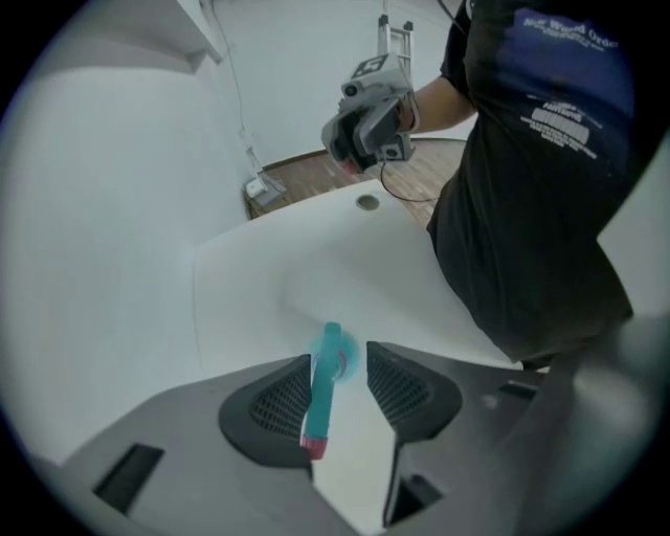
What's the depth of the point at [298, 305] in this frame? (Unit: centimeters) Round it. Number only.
30

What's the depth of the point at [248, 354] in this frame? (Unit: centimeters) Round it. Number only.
26

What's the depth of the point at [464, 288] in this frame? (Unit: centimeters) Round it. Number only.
24

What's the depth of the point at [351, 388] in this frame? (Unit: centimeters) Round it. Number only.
23

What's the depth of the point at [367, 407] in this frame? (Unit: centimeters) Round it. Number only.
21

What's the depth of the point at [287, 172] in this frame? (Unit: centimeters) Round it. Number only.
177

